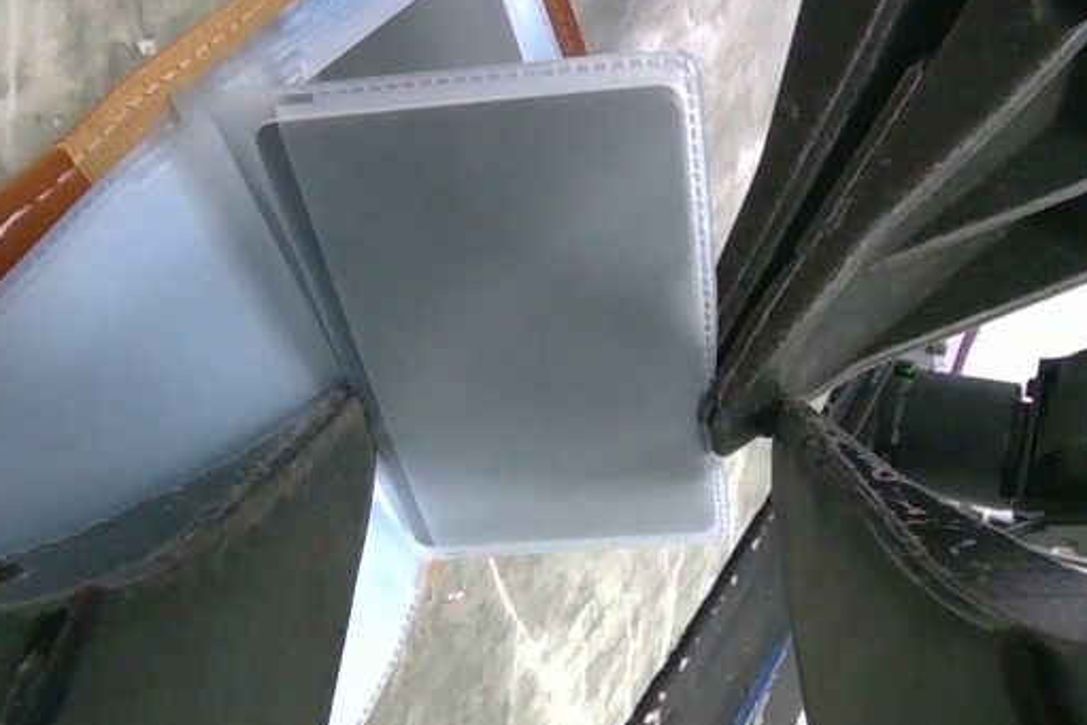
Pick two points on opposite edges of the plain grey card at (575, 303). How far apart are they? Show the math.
True span ≈ 5.5 cm
Edge pixels: (331, 324), (710, 293)
Span in the image = sqrt((710 - 331)^2 + (324 - 293)^2) = 380 px
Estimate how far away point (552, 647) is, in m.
0.221
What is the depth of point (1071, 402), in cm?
40.4
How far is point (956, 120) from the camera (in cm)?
12.1
